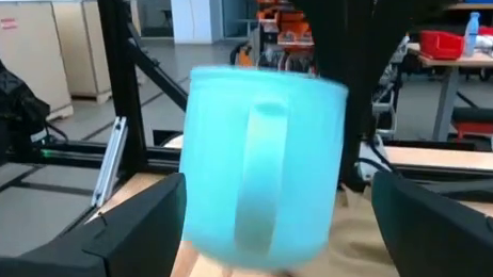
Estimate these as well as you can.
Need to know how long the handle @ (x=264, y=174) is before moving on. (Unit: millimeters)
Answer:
67
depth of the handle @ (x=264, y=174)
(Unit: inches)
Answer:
5.7
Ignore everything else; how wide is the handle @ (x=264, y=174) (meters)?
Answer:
0.016
